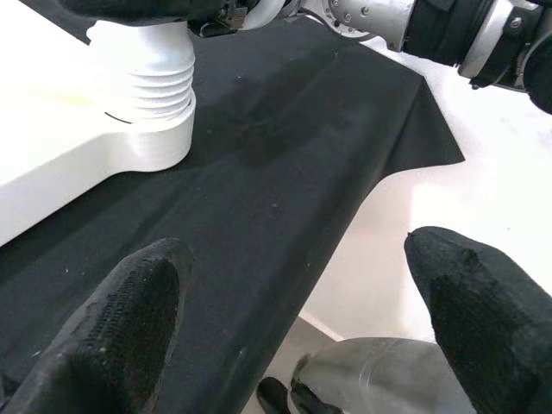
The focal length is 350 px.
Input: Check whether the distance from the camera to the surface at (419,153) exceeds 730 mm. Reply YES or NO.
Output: NO
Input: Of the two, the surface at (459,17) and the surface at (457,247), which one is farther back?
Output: surface at (459,17)
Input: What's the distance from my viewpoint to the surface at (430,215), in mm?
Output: 518
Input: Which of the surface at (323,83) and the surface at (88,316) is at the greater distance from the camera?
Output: surface at (323,83)
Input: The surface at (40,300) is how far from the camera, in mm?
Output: 190
